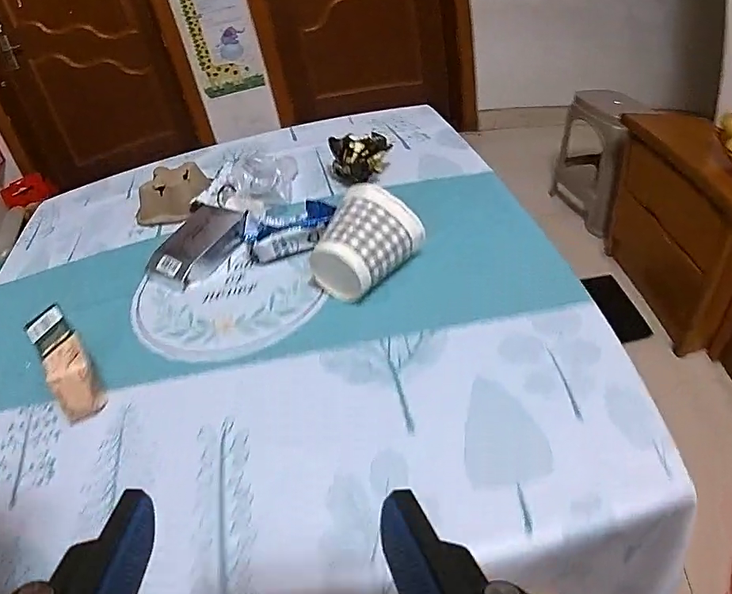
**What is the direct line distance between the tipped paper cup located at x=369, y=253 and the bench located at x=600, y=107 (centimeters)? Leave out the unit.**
140.2

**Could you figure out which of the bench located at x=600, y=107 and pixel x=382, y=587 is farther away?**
bench located at x=600, y=107

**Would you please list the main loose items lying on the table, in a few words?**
Checked cup, small boxes, blue-and-white packet, clear plastic, crumpled dark wrapper, brown moulded piece

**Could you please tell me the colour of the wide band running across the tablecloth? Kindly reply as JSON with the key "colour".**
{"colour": "teal"}

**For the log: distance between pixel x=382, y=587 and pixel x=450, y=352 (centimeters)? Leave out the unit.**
17.6

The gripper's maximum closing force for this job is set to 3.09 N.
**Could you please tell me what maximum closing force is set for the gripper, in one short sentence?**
The maximum closing force is set to 3.09 N.

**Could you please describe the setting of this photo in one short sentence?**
It is an indoor room with wooden doors and a cloth-covered table.

